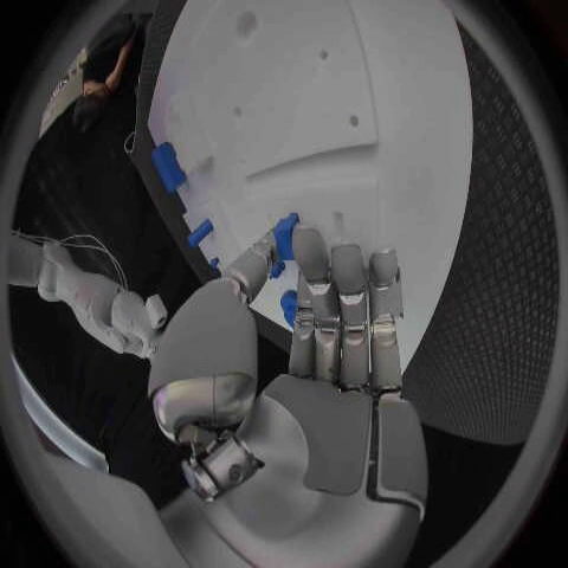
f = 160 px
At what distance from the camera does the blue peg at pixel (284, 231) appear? 11.0 cm
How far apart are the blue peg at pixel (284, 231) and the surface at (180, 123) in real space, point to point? 15.7 cm
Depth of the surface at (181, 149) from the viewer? 14.3 cm
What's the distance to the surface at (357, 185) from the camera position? 8.0 cm
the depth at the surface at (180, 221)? 35.9 cm
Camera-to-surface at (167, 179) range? 17.0 cm
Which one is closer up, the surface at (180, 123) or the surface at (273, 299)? The surface at (180, 123)
